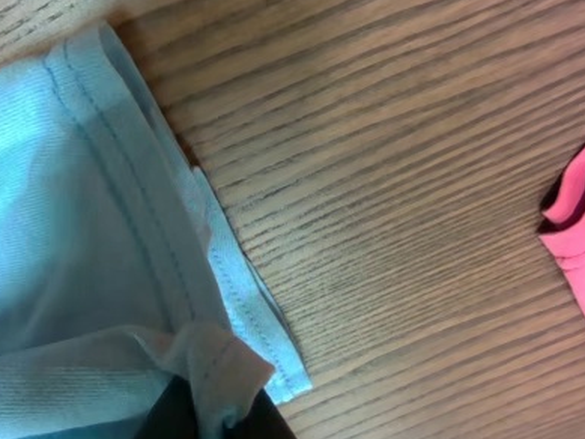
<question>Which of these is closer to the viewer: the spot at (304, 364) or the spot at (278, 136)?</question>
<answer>the spot at (278, 136)</answer>
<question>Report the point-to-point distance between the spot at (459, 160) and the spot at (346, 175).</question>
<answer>40 millimeters</answer>
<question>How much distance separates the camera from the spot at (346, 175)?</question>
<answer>171 millimeters</answer>
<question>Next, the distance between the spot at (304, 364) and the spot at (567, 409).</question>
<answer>144 millimeters</answer>
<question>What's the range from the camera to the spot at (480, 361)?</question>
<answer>234 millimeters</answer>
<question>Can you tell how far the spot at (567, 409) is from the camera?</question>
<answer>266 millimeters</answer>
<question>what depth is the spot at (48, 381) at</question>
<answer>145 millimeters</answer>
